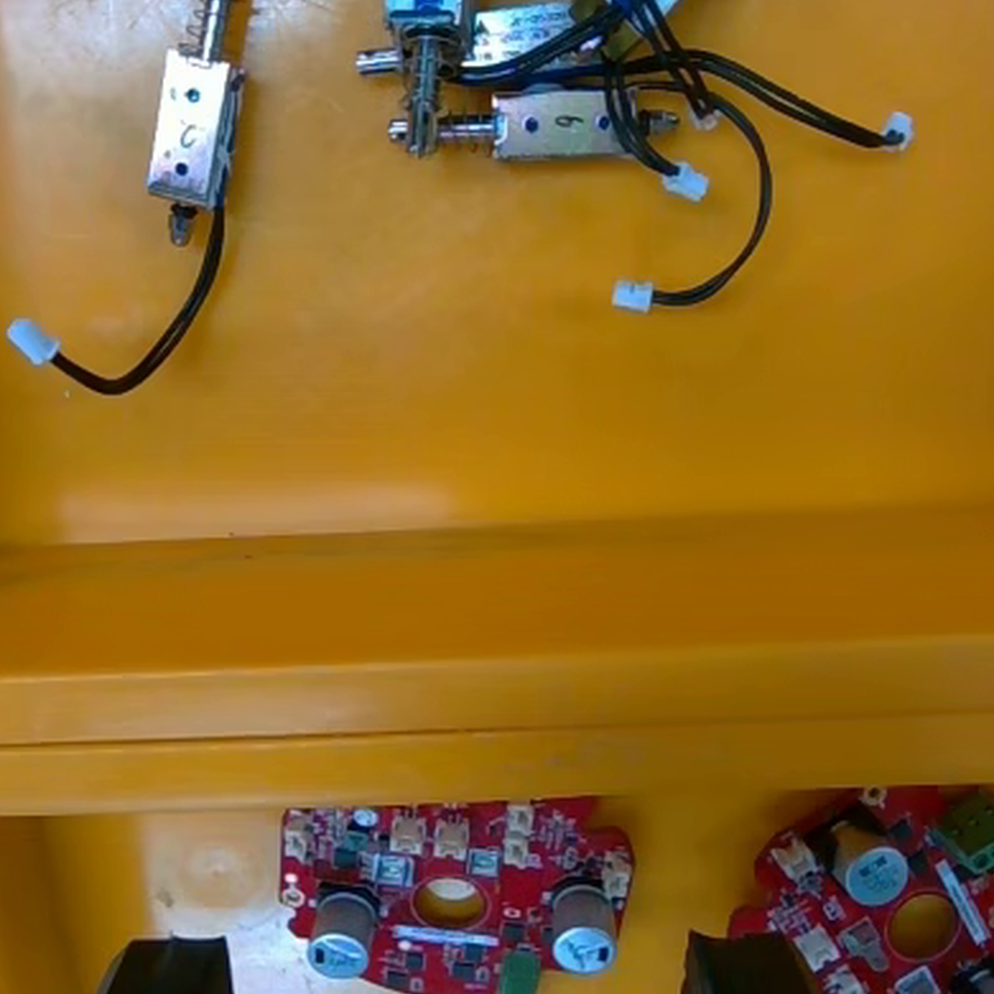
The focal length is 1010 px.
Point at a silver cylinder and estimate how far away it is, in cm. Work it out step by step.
Location: (584, 931)
Endpoints: (584, 885), (584, 974)
Apparent size = 974 − 885 = 89 px
Physical size ≈ 2.1 cm
Distance = focal length × physical size / apparent size = 1010 × 2.1 / 89 = 23.8 cm
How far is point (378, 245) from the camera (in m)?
0.23
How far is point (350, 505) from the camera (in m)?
0.24
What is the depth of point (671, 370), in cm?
23.3
